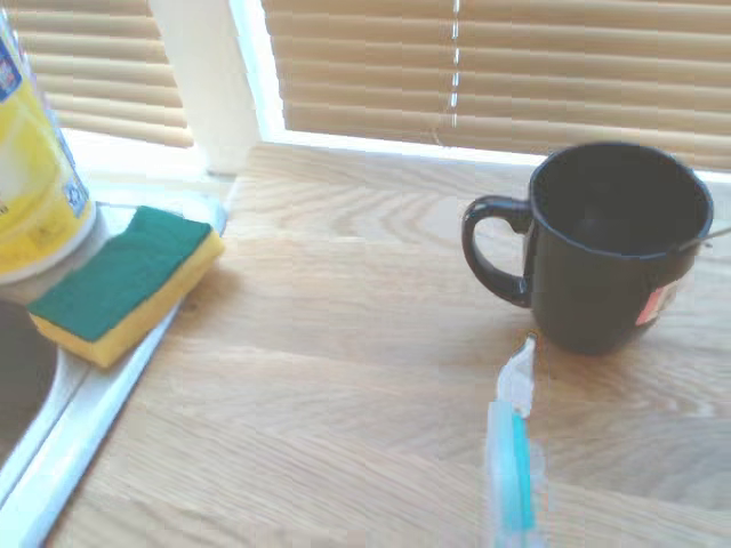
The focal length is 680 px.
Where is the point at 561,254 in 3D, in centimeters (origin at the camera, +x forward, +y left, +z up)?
(32.0, -8.7, 1.1)

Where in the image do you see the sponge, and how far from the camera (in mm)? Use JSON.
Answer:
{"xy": [125, 282], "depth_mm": 398}

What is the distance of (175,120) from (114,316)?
288mm

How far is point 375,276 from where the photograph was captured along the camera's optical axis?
43.4cm

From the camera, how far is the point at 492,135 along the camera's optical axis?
22.24 inches

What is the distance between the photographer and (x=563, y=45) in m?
0.501

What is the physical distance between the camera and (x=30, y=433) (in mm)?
363

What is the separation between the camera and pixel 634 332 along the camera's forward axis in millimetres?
354

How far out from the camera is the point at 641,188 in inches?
14.25

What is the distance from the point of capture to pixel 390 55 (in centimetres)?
53.8

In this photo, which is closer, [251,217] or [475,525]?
[475,525]

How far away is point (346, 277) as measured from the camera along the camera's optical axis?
43.4cm

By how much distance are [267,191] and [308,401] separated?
0.599 ft

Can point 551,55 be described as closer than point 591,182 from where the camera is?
No

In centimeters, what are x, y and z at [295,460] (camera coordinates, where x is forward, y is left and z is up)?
(35.1, 4.1, -9.3)

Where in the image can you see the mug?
(605, 248)

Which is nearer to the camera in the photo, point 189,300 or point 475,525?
point 475,525

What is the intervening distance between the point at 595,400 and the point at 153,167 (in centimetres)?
42.8

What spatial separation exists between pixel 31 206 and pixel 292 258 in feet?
0.519
